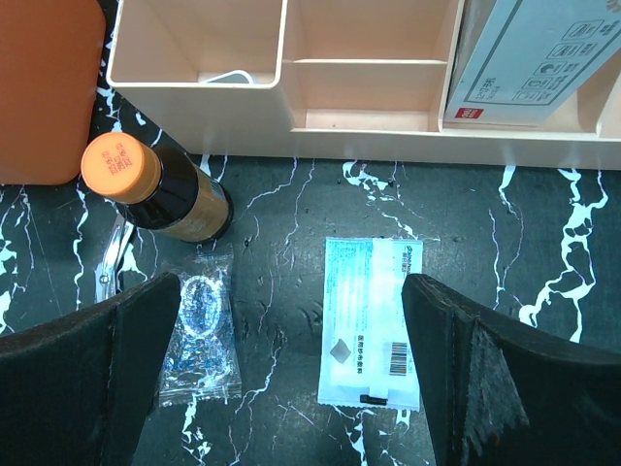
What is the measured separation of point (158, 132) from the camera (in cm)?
27.1

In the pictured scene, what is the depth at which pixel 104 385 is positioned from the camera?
3.59 inches

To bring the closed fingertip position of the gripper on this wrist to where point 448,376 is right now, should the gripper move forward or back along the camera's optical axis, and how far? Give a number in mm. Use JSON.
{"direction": "back", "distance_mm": 46}

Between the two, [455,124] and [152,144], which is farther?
[152,144]

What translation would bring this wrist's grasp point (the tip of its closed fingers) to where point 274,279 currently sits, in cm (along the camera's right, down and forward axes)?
(-1.6, 1.0, 9.5)

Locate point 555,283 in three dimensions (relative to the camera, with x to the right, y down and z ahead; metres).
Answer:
(0.145, 0.028, 0.225)

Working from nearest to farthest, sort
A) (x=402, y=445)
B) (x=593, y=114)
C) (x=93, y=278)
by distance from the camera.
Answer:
(x=593, y=114) → (x=402, y=445) → (x=93, y=278)

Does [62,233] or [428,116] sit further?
[62,233]

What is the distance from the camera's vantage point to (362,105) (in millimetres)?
236

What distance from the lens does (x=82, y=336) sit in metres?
0.083

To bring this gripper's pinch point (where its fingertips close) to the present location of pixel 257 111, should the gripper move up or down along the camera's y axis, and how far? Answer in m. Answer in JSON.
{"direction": "up", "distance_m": 0.080}

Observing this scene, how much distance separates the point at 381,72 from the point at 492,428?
0.175m

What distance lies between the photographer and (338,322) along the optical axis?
23.3 cm

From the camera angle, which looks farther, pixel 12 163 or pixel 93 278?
pixel 93 278

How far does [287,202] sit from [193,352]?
0.362ft

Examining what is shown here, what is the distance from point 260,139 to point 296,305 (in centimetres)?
10.4

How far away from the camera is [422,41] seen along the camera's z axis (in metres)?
0.219

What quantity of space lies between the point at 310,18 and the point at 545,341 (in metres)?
0.196

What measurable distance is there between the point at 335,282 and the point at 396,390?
0.239 feet

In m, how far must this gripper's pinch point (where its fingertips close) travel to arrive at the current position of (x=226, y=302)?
0.100

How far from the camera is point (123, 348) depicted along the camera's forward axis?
0.331ft

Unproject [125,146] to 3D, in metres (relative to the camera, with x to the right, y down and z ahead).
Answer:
(-0.079, -0.039, 0.162)

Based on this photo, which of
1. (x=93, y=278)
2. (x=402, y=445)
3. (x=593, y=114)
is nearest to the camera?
(x=593, y=114)

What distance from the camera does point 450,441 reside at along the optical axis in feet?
0.336

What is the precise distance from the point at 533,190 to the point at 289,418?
0.205 metres

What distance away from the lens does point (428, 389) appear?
12.0cm

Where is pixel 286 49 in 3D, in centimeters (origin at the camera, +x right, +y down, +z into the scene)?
(-1.2, -8.8, 17.9)
